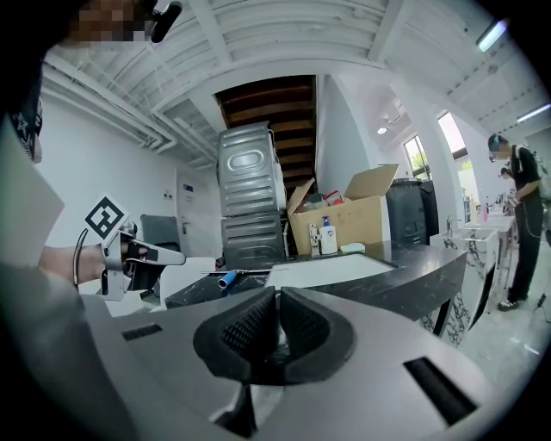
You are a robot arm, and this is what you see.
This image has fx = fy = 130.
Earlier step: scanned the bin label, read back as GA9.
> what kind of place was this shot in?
White-walled indoor workspace
> Distance of pixel column 318, row 199 from camera < 3 m?
Yep.
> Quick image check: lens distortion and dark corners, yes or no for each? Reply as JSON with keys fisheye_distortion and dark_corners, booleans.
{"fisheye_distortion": true, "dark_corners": true}
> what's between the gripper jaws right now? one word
Nothing
> Which lies at a shorter distance from the camera: pixel column 289, row 167 or the spot @ column 228, row 279?
The spot @ column 228, row 279.
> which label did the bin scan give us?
The bin label scanned as GA9.
